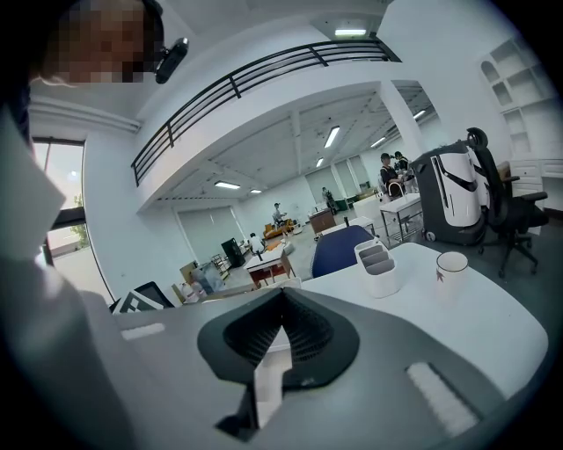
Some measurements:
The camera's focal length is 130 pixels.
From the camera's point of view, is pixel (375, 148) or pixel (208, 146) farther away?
When pixel (208, 146) and pixel (375, 148) are compared by camera distance, the farther is pixel (375, 148).
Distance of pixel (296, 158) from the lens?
The distance between the lens and pixel (296, 158) is 4.27 metres.
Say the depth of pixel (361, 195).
Pixel (361, 195) lies at roughly 4.72 metres from the camera.
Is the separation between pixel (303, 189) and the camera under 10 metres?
Yep.
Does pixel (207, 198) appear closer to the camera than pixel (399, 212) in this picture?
Nope.
